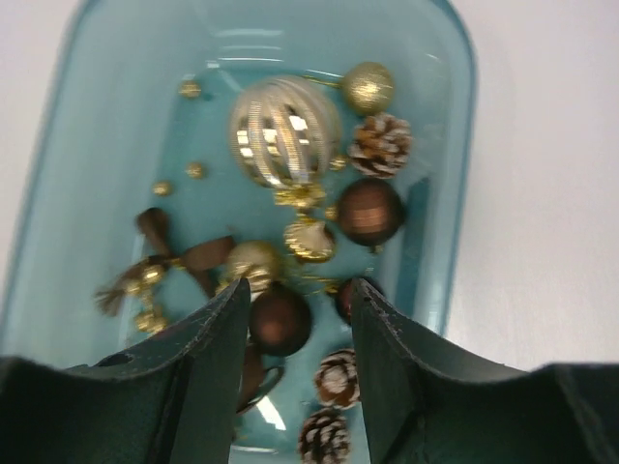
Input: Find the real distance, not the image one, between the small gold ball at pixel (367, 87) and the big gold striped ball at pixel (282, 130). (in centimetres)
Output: 7.7
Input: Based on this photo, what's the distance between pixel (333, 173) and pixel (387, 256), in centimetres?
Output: 7.7
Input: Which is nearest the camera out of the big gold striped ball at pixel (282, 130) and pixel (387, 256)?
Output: big gold striped ball at pixel (282, 130)
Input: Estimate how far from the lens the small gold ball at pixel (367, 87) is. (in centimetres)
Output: 27.3
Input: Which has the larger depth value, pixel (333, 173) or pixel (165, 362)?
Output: pixel (333, 173)
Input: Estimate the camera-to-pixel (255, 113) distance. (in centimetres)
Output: 24.7
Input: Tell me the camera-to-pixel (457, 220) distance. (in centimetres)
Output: 21.3
